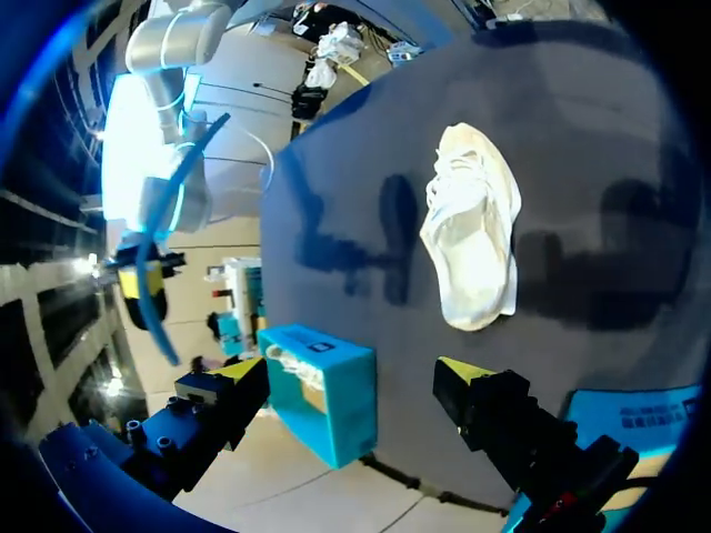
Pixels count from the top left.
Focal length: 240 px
What depth would a depth sensor at the camera report for point (356, 261) (millimeters)? Tell me briefly. Answer: 523 millimeters from the camera.
Point (361, 465) closer than 600 millimeters to the lens? Yes or no? Answer: no
Depth reading at point (253, 349) (millimeters)? Tell me briefly. Answer: 1789 millimeters or so.
